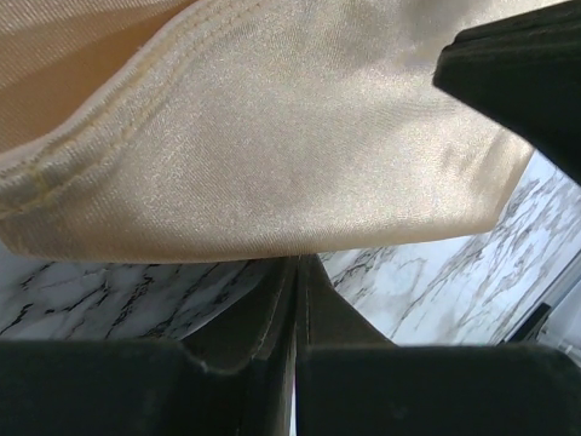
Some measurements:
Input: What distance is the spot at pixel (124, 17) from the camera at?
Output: 8.1 centimetres
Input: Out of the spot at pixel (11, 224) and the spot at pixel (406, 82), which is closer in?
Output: the spot at pixel (11, 224)
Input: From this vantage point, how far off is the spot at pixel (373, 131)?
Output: 13.8 centimetres
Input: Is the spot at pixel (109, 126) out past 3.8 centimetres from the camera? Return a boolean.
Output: true
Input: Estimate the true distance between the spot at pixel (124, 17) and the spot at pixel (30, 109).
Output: 2.2 centimetres
